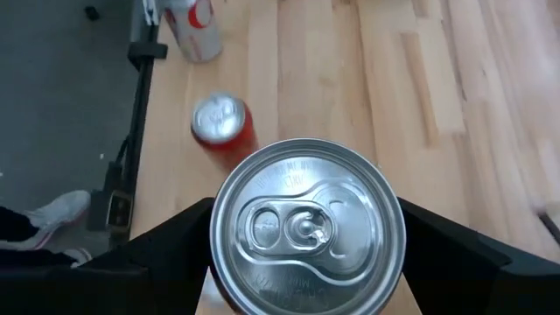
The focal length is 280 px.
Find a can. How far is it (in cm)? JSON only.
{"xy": [308, 233], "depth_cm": 7.8}
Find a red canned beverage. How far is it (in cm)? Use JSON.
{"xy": [222, 129], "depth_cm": 27.9}
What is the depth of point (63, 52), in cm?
144.4
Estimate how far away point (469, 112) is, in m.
0.42
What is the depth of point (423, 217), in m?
0.09
